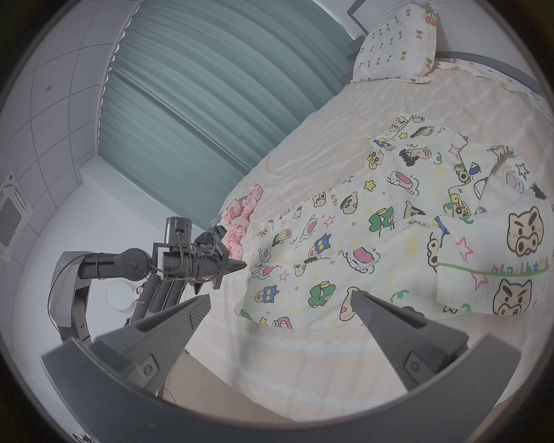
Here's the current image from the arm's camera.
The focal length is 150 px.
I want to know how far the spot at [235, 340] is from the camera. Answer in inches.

11.5 inches

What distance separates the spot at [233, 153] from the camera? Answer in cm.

155.9 centimetres

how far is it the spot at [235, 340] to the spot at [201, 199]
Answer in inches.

85.6 inches

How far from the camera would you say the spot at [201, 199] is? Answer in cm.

209.6 centimetres

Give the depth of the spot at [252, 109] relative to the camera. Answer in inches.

47.7 inches

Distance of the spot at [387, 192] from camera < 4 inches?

No

